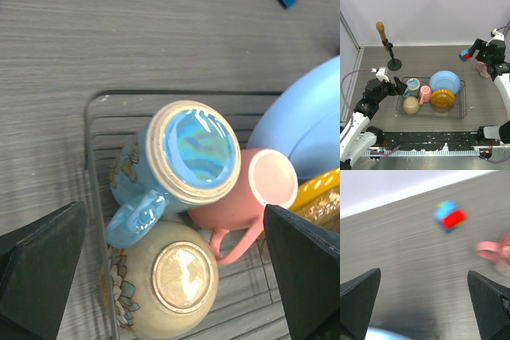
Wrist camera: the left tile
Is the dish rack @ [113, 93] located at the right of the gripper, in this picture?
no
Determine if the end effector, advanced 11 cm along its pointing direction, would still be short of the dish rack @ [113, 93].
yes
